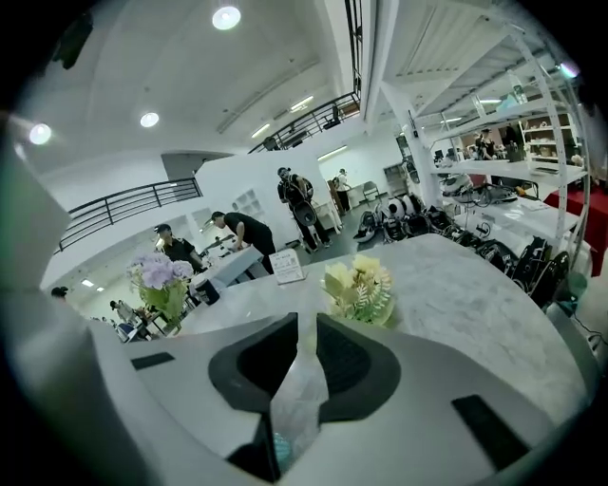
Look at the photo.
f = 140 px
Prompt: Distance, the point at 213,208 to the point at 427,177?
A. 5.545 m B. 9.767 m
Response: A. 5.545 m

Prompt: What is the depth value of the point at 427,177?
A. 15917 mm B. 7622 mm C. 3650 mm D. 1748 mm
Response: D. 1748 mm

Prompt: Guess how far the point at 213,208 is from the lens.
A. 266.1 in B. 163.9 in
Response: B. 163.9 in

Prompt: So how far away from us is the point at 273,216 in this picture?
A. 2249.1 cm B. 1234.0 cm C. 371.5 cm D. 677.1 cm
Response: C. 371.5 cm

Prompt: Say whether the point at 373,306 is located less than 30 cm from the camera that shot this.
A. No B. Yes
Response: B. Yes

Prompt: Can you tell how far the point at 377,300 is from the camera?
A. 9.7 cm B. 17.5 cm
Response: B. 17.5 cm

